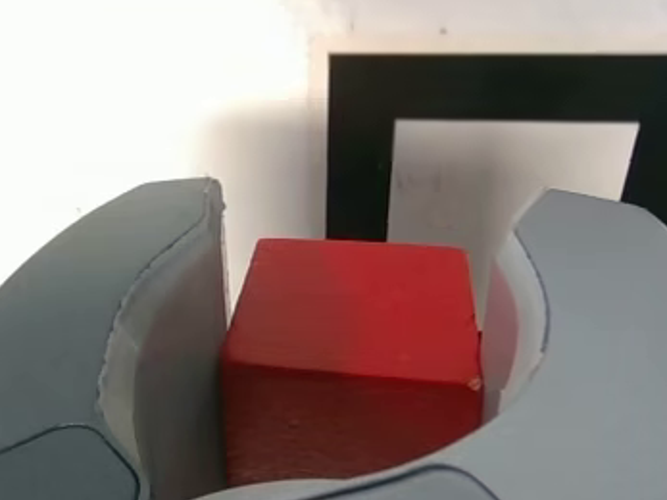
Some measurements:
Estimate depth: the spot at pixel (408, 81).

Approx. 19.9 centimeters.

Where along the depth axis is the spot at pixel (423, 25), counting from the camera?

Approx. 19.1 centimeters.

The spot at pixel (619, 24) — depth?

Approx. 19.0 centimeters.

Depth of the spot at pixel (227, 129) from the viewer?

Approx. 20.7 centimeters.

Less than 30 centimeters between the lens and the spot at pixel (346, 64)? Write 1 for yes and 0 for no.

1

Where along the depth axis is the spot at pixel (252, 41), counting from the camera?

Approx. 19.4 centimeters.

